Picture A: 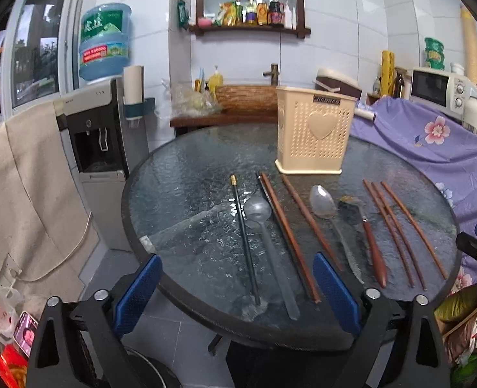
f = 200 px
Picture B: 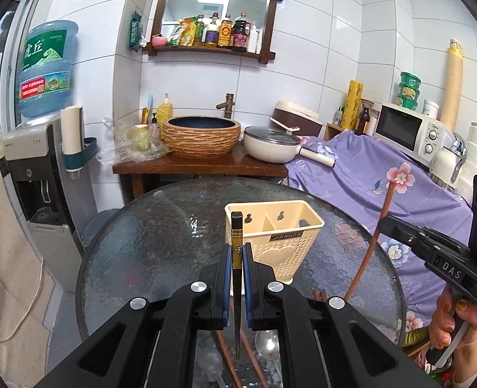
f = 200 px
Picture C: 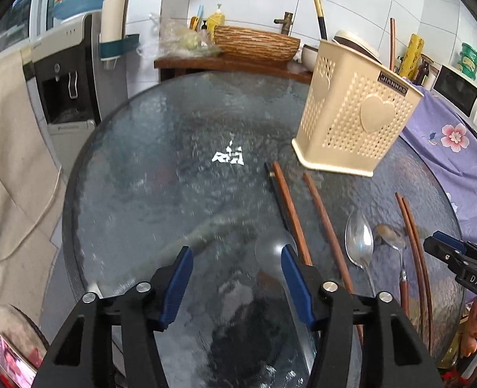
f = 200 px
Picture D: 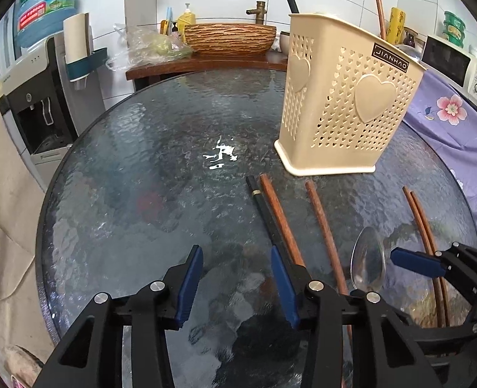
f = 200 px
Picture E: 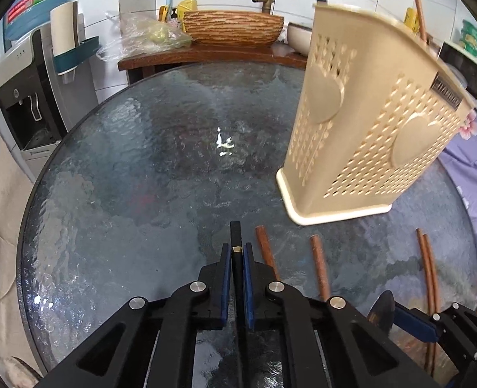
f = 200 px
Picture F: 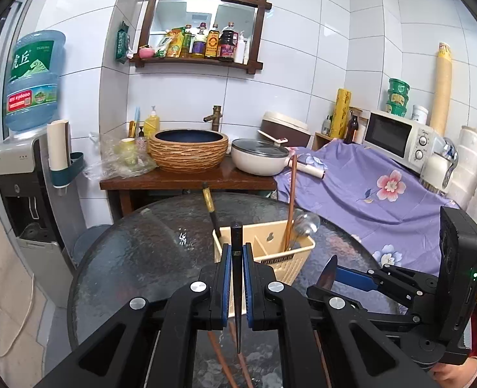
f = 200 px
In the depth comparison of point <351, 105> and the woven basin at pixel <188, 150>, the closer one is the woven basin at pixel <188, 150>.
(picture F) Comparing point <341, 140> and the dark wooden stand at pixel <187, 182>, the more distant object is point <341, 140>.
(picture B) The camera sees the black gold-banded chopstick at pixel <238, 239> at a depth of 0.116m.
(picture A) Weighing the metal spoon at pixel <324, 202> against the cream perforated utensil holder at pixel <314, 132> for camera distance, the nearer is the metal spoon.
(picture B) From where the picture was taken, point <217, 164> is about 0.846m away.
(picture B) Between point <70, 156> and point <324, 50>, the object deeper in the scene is point <324, 50>.
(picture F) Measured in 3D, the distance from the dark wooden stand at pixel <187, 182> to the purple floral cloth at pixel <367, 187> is 0.871m.
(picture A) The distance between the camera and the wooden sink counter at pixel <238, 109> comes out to 0.906m.
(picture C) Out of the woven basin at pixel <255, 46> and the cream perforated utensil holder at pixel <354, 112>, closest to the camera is the cream perforated utensil holder.
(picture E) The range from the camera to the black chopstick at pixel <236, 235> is 0.132m.
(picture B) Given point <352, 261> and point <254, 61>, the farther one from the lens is point <254, 61>.
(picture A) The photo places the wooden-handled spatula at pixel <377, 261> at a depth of 0.165m.
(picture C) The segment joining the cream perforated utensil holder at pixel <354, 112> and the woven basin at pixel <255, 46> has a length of 0.634m.
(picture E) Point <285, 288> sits 0.075m from the camera.
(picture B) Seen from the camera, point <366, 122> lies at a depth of 0.987m.
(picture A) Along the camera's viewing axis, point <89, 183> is 0.796m out.
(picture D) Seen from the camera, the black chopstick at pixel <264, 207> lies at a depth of 0.169m.
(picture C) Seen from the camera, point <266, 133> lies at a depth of 0.285m.
